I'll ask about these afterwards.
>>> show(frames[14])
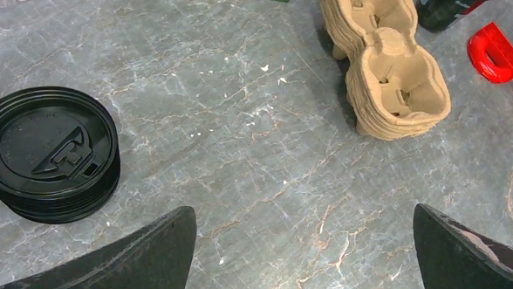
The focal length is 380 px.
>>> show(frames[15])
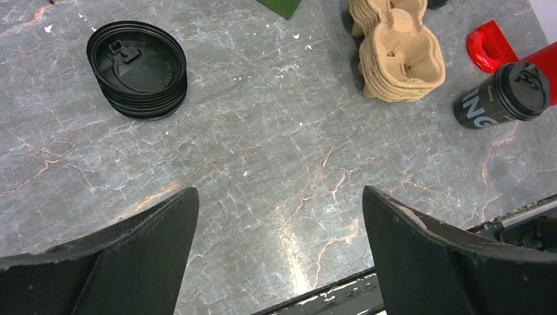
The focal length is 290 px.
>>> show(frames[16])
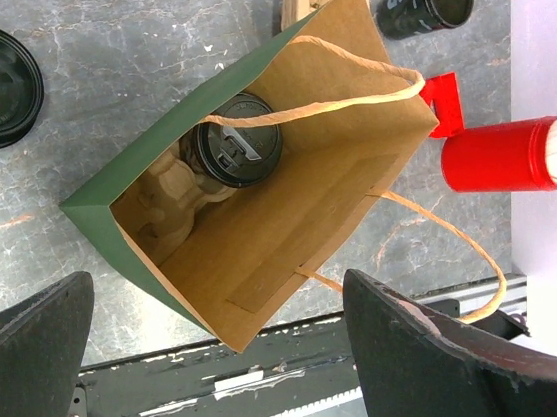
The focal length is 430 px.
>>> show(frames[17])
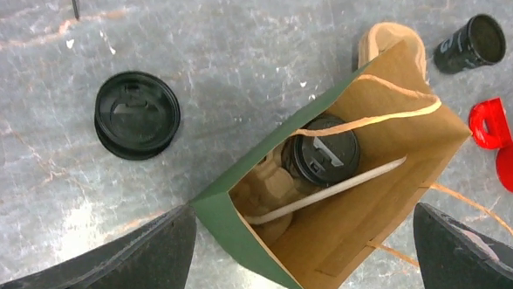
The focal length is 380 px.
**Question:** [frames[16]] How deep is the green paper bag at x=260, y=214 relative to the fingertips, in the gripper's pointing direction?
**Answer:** 16.6cm.

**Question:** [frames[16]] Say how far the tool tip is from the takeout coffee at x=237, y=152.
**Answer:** 26.9cm.

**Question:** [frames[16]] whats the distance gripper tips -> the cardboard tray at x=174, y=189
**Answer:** 31.7cm.

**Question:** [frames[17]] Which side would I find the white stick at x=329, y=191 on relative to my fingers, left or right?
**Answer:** Right.

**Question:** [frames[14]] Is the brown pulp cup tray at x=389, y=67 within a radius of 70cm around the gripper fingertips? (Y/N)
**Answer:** Y.

